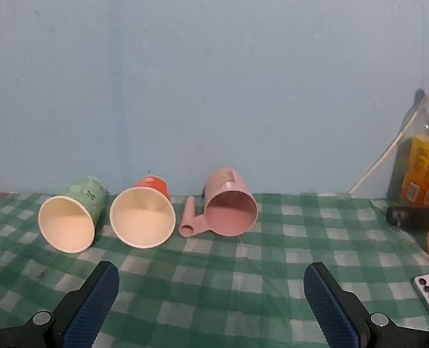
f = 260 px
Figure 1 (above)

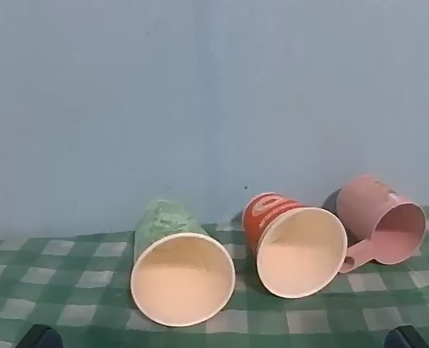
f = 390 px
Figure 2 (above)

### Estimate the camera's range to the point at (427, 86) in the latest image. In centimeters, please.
Approximately 43.2 centimeters.

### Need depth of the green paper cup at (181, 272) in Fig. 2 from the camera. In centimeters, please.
Approximately 36.5 centimeters.

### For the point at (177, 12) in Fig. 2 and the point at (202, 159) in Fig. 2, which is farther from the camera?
The point at (202, 159) in Fig. 2.

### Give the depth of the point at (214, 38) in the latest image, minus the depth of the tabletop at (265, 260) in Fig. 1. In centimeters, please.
9.1 centimeters.

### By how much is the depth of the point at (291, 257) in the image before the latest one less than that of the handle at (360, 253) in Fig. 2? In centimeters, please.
5.4 centimeters.

